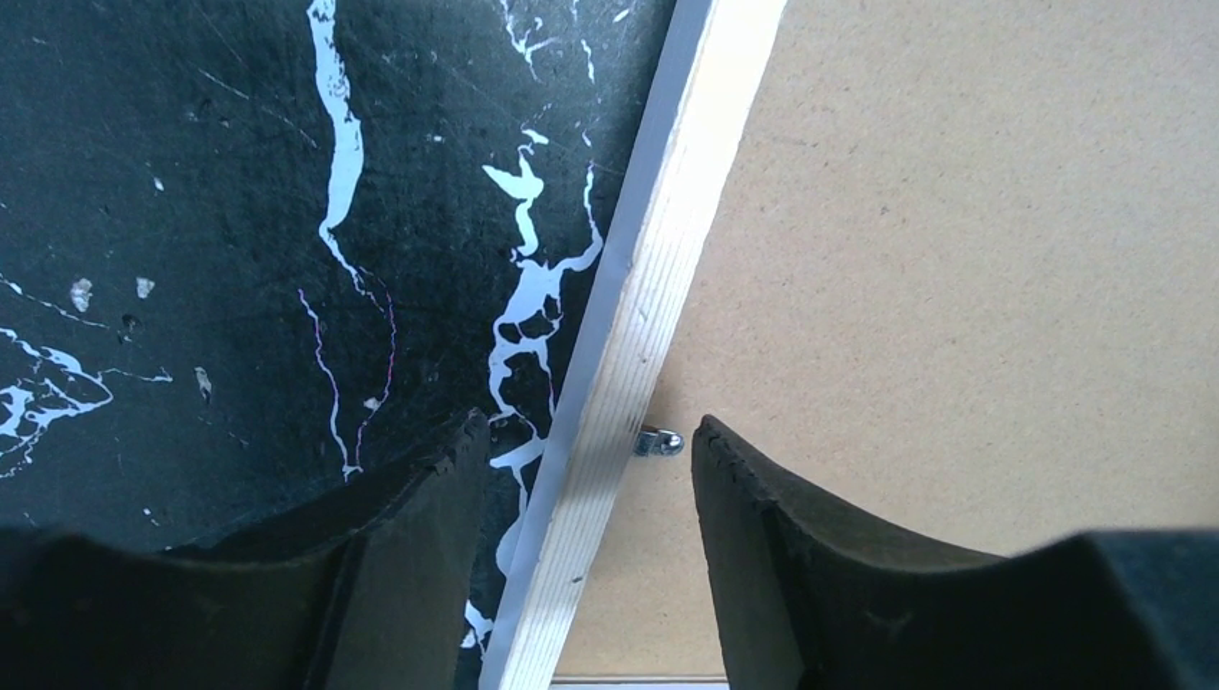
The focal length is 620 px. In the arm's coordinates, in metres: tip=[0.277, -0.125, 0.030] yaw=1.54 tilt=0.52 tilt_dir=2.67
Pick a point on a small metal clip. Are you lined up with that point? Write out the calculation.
Small metal clip: at (657, 442)
Where the gripper would land: (583, 412)
Error right in the picture ≈ 0.023 m
Error up in the picture ≈ -0.017 m
Picture right, in the arm's axes = (cos(yaw), sin(yaw)) = (cos(1.54), sin(1.54)) = (0.031, 1.000)
Picture up, in the arm's axes = (-sin(yaw), cos(yaw)) = (-1.000, 0.031)
Move = error right * picture right + error up * picture up = 0.023 * (0.031, 1.000) + (-0.017) * (-1.000, 0.031) = (0.018, 0.022) m
Goal = tip + move = (0.277, -0.125) + (0.018, 0.022) = (0.295, -0.103) m
Distance to move = sqrt(0.018^2 + 0.022^2) = 0.028 m
Lined up (within 0.02 m)? 0.028 >= 0.02, so no
